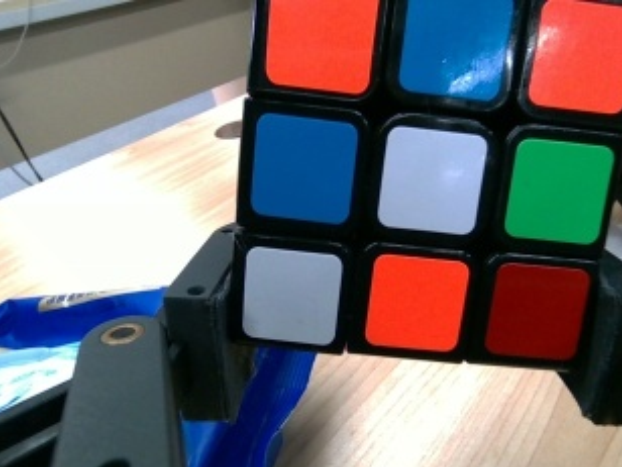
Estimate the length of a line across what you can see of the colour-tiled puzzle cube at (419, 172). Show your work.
Real size ≈ 6.2 cm
Endpoints: (240, 159), (613, 187)
Size in the image = √((613 - 240)² + (187 - 159)²) = 374 px
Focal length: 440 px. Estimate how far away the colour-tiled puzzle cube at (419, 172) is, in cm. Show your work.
Depth = focal length · real size / size in the image = 440 · 6.2 / 374 = 7.3 cm
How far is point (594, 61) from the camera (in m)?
0.07
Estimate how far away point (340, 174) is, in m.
0.07
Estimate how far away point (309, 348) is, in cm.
7.8
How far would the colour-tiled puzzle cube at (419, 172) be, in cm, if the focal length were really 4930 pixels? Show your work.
Depth = focal length · real size / size in the image = 4930 · 6.2 / 374 = 81.7 cm
